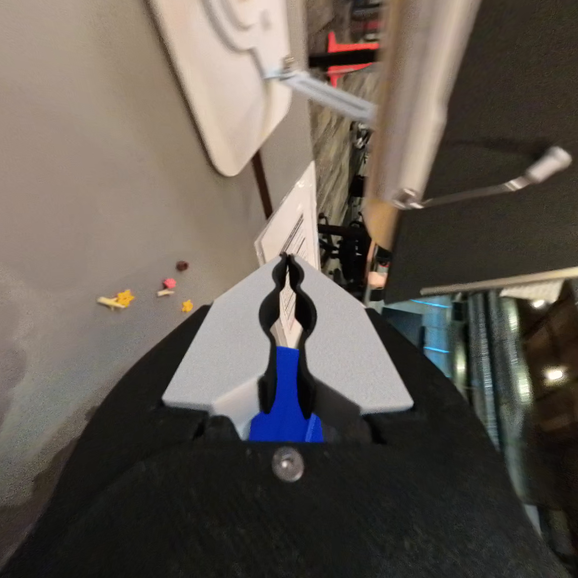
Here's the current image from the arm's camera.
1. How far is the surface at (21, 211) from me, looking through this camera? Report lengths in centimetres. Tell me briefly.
Estimated at 10.4cm.
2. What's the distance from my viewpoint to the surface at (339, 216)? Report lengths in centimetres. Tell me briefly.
It's 408.2cm away.
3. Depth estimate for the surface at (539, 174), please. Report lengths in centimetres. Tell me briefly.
Approximately 14.7cm.
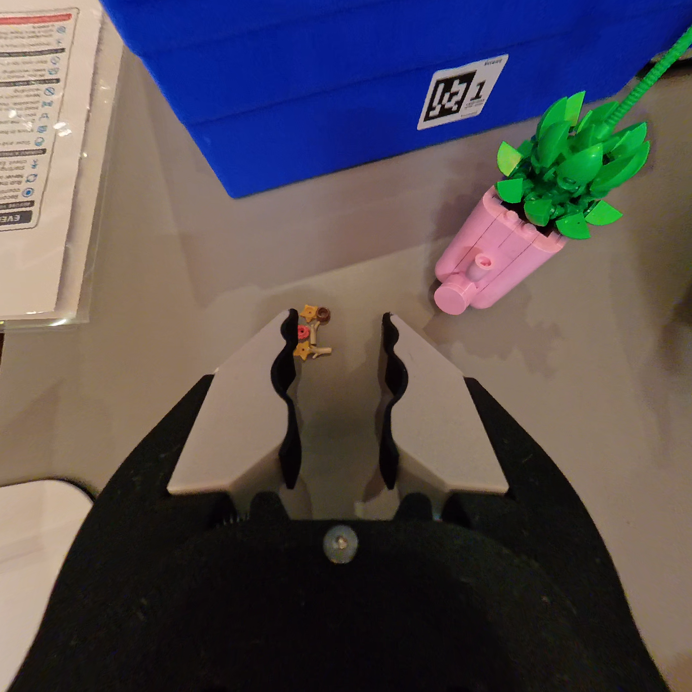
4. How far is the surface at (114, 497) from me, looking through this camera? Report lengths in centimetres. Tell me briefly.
Estimated at 6.0cm.
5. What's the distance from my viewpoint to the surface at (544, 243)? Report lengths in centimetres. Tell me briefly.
It's 10.8cm away.
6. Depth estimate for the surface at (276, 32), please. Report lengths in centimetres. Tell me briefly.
Approximately 10.0cm.
